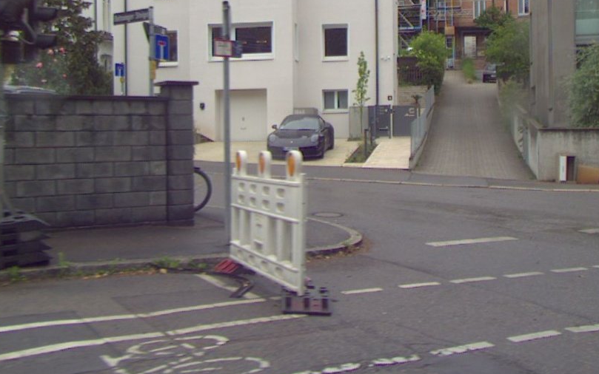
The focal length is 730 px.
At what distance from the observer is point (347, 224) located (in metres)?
10.6

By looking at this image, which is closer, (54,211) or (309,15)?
(54,211)

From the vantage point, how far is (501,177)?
1899 cm

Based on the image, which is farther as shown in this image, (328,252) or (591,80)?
(591,80)

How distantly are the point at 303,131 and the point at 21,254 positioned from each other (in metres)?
16.6

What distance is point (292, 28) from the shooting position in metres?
31.5

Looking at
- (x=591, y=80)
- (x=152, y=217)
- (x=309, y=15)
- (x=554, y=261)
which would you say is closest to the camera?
(x=554, y=261)

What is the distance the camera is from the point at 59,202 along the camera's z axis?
9.45m

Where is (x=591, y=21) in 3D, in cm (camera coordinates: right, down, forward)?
(1126, -615, 2784)

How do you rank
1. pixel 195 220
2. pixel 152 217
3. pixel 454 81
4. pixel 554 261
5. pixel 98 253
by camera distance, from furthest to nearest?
pixel 454 81 > pixel 195 220 > pixel 152 217 > pixel 554 261 > pixel 98 253

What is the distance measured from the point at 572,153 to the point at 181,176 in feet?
46.3

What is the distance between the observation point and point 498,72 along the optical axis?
42556mm

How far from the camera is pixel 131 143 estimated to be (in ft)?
32.4

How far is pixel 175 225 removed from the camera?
981 centimetres

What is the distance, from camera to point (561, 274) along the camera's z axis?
7.70m

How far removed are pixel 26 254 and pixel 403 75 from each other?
3764cm

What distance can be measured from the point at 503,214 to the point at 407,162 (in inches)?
370

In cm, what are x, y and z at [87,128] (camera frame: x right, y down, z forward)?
(-278, -73, 949)

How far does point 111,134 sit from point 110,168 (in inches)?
17.3

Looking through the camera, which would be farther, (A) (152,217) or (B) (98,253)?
(A) (152,217)

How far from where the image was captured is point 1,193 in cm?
773

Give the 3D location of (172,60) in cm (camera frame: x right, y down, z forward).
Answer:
(-573, -548, 3250)

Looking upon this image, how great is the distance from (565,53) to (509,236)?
1991 centimetres
